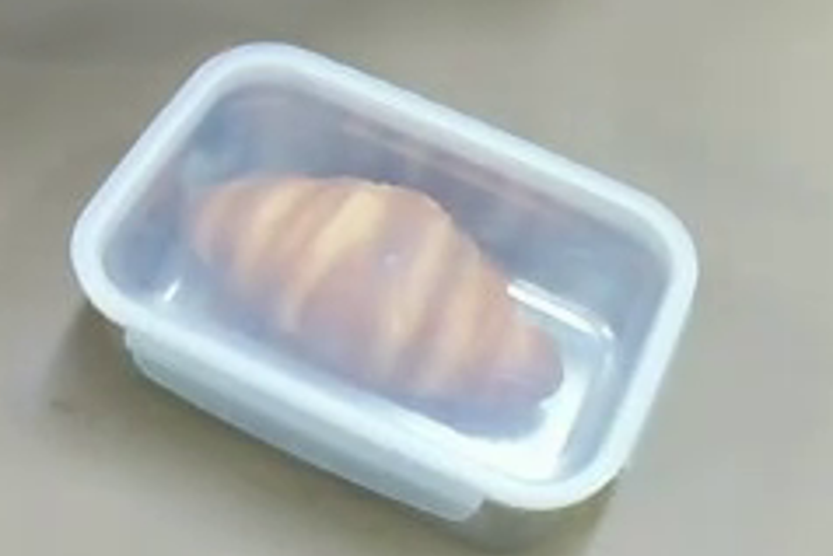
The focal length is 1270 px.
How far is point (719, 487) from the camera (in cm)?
44.7
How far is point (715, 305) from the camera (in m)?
0.489
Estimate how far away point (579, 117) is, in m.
0.531
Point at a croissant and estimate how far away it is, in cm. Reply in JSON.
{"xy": [355, 267], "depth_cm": 43.0}
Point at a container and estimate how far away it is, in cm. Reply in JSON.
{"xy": [589, 257], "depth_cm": 44.6}
